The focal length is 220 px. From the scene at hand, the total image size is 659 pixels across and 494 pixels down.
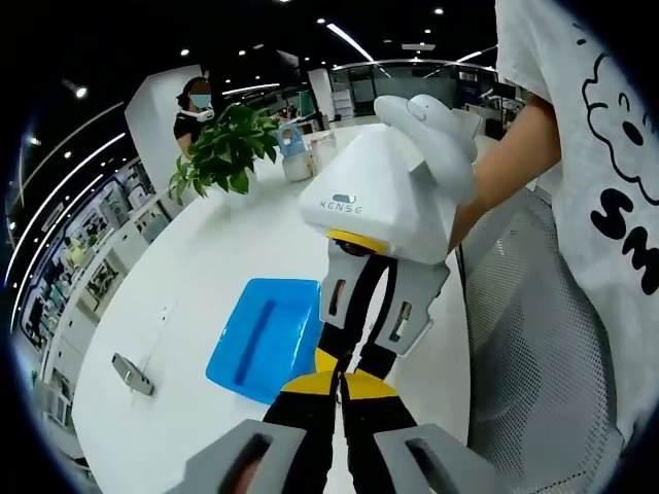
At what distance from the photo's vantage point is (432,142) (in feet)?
0.232

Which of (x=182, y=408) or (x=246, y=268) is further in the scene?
(x=246, y=268)

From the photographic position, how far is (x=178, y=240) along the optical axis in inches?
25.35

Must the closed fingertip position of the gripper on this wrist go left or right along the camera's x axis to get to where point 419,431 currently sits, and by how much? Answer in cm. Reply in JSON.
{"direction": "right", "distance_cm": 2.2}

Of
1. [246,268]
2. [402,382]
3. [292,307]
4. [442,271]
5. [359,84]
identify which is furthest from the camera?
[359,84]

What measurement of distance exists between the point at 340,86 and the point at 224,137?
15.187ft

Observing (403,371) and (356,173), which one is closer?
(356,173)

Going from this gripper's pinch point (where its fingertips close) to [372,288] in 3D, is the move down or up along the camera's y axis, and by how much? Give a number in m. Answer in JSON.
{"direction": "up", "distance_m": 0.039}

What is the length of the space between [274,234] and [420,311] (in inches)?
17.12

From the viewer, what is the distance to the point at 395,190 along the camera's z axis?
7.6 centimetres

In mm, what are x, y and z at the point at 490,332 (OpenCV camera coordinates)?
(200, 92, 219)

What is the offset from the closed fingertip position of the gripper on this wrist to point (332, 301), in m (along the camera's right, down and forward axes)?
(-0.007, -0.030, 0.042)

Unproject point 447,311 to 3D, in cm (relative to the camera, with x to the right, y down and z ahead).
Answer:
(15.5, 6.9, 27.1)

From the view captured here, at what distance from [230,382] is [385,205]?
0.975ft

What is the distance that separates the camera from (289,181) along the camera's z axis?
0.717m

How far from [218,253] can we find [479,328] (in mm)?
579

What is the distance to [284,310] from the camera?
0.332 meters

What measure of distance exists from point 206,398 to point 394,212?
14.40 inches

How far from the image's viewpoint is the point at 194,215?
76.9cm

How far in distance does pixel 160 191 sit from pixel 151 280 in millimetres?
2376

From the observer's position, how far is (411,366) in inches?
9.17

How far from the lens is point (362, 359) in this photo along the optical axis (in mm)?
143

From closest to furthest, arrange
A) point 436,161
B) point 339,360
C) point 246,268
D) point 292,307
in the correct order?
point 436,161
point 339,360
point 292,307
point 246,268

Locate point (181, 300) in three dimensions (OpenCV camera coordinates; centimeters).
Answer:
(-37.1, 9.0, 41.2)

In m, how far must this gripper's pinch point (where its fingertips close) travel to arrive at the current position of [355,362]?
0.155

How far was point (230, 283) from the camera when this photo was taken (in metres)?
0.413

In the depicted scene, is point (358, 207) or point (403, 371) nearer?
point (358, 207)
